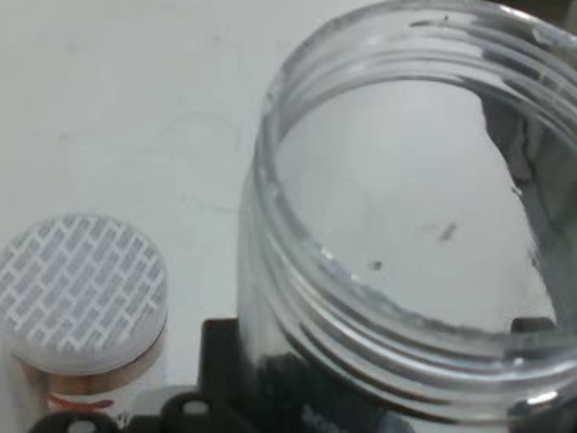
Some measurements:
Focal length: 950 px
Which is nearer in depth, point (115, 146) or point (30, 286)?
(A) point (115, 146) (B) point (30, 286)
B

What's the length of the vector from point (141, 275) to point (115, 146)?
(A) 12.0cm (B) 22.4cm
B

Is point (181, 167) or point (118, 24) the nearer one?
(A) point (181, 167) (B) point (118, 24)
A

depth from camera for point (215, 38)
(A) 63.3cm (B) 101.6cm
A

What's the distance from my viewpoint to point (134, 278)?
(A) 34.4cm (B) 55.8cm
A

